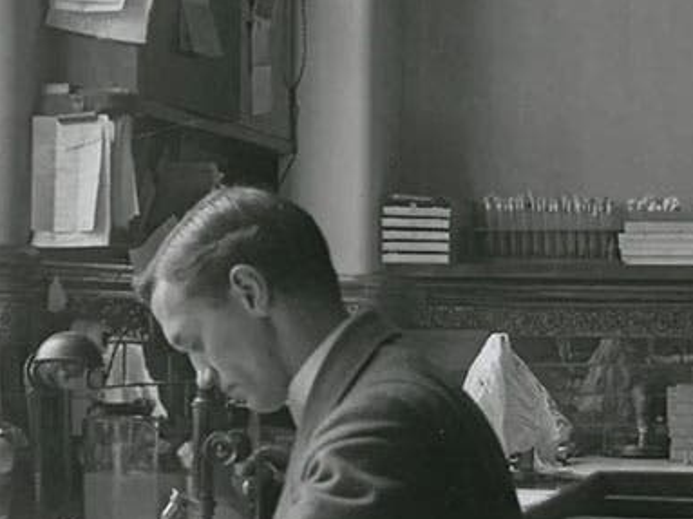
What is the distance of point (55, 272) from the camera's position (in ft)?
16.2

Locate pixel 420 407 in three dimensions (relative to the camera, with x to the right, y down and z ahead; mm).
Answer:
(87, 173, 2071)

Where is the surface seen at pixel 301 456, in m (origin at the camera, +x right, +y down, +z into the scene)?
(-0.05, 0.24, 2.18)

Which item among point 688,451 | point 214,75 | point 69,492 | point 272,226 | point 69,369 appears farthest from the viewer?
point 688,451

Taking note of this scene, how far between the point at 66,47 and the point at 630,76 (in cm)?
341

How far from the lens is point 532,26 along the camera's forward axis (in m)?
7.88

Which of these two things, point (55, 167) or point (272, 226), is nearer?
point (272, 226)

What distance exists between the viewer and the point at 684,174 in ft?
25.2

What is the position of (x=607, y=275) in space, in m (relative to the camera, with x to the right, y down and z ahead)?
(1.10, 0.07, 7.46)

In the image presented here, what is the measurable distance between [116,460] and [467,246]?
353 cm

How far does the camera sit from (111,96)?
4955 mm

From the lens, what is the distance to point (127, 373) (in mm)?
5368

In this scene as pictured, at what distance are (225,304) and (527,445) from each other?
13.2ft

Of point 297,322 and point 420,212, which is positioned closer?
point 297,322

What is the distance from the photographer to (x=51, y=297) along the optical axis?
492cm

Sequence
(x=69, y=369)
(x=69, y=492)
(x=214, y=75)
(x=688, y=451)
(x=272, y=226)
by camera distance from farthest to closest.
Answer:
(x=688, y=451)
(x=214, y=75)
(x=69, y=492)
(x=69, y=369)
(x=272, y=226)

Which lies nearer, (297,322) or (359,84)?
(297,322)

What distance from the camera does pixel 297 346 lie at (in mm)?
2245

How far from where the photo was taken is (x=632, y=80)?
7.76 meters

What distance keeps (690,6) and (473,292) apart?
5.19 ft

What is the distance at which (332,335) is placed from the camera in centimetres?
222

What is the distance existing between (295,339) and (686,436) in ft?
17.3

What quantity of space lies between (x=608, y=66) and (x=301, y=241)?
5.74 meters
